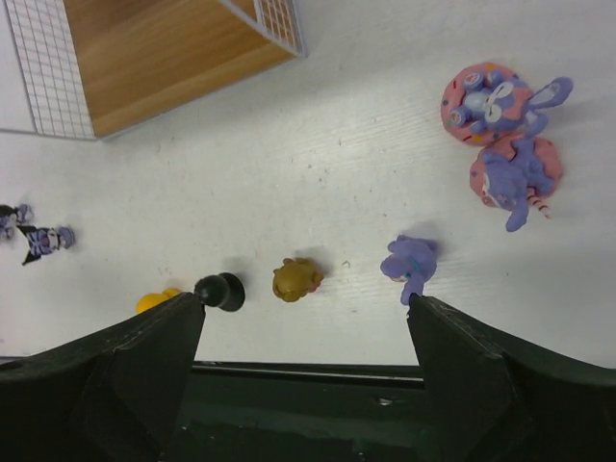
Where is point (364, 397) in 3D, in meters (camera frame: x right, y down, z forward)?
(0.060, 0.172, 0.389)

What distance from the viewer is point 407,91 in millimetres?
330

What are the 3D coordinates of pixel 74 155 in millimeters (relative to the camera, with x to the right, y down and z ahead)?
(-316, -102, 513)

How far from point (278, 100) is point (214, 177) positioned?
0.11 metres

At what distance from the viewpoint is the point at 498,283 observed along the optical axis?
0.32 meters

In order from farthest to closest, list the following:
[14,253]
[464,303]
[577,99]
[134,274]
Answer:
1. [14,253]
2. [134,274]
3. [464,303]
4. [577,99]

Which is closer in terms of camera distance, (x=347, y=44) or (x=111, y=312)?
(x=347, y=44)

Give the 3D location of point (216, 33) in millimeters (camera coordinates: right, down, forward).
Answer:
(-92, -201, 384)

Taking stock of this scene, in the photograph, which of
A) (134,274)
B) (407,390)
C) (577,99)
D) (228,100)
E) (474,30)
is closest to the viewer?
(577,99)

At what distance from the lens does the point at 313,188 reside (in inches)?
14.92

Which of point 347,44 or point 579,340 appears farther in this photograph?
point 347,44

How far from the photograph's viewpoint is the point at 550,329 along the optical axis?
1.019ft

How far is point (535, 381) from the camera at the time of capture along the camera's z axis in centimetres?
6.4

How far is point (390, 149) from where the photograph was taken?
0.34 meters

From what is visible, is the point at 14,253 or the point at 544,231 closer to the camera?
the point at 544,231

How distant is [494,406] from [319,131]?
32.0 centimetres

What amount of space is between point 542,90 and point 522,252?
0.435 feet

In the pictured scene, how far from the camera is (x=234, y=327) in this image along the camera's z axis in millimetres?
444

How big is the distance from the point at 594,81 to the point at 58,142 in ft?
2.01

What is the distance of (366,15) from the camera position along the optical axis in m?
0.34

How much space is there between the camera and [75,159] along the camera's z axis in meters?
0.51

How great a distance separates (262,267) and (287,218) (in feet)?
0.21

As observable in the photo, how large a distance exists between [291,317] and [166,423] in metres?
0.30
